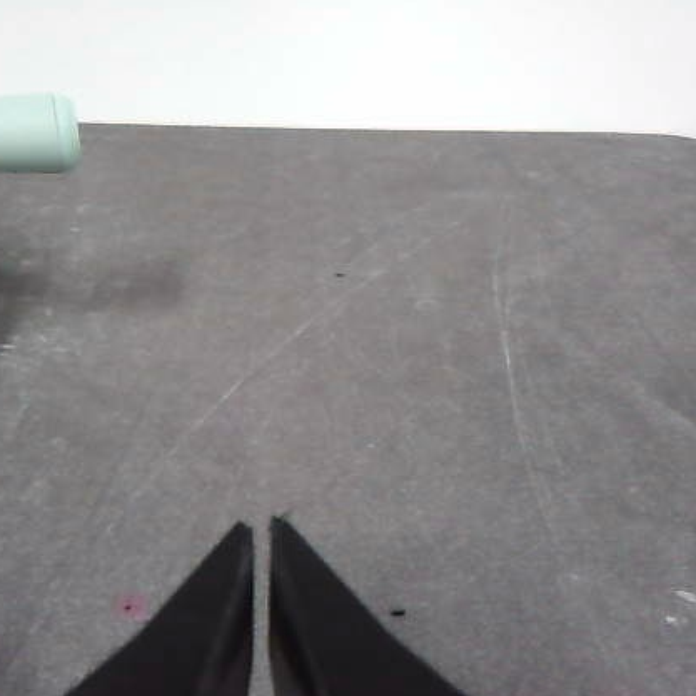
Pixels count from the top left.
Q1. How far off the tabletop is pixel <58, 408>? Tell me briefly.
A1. Pixel <58, 408> is 0 millimetres above the tabletop.

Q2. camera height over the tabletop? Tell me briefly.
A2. The lens's height over the tabletop is 208 millimetres.

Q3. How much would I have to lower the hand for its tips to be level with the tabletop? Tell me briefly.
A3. The tool tip's height over the tabletop is 114 millimetres.

